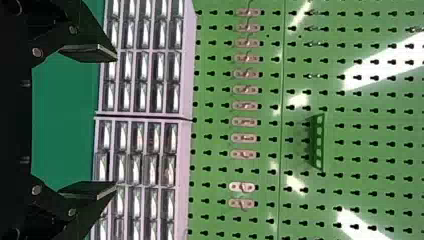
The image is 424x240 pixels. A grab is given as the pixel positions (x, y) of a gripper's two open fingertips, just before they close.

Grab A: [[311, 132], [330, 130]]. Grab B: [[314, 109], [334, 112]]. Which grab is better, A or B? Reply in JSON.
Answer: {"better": "A", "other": "off_balance"}

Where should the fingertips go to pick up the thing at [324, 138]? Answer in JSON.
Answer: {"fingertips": [[309, 152], [332, 153]]}

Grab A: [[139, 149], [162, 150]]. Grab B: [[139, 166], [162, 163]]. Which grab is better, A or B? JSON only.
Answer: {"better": "B", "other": "misses"}

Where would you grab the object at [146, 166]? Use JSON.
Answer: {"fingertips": [[139, 169], [162, 169]]}

